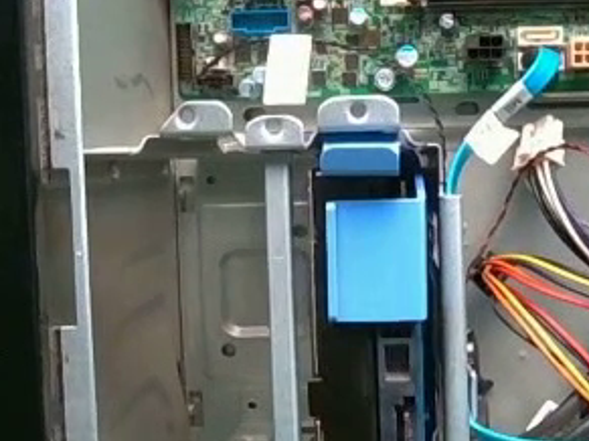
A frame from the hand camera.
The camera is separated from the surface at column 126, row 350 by 26.1 centimetres.
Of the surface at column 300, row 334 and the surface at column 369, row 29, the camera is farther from the surface at column 369, row 29.
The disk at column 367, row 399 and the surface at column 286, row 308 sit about 2.7 centimetres from each other.
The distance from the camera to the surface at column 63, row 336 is 16.9 centimetres.
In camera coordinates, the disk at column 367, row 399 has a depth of 17.7 centimetres.
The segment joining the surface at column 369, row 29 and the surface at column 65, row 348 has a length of 18.1 centimetres.
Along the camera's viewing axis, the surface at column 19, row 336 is 16.4 centimetres out.
